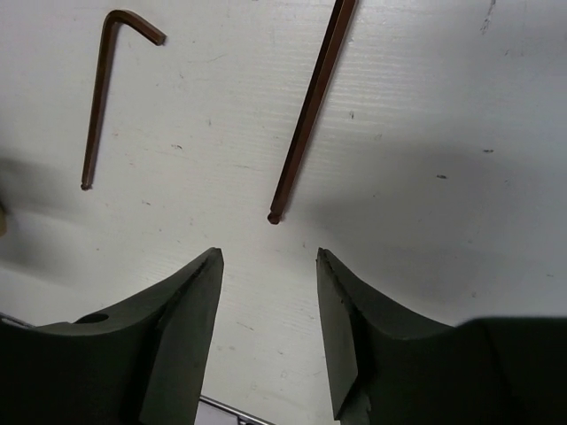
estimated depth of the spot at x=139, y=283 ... 0.32 meters
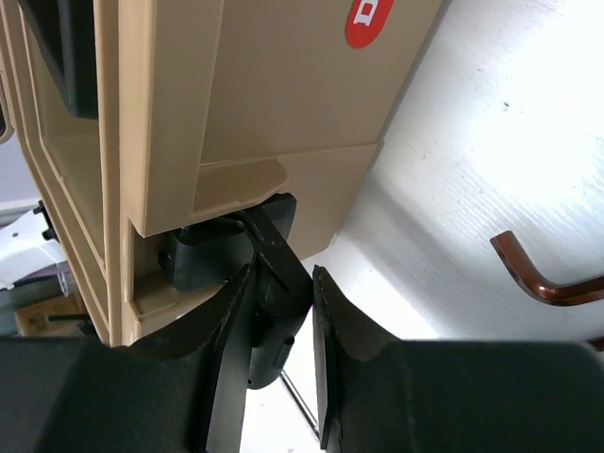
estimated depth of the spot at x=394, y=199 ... 0.25 meters
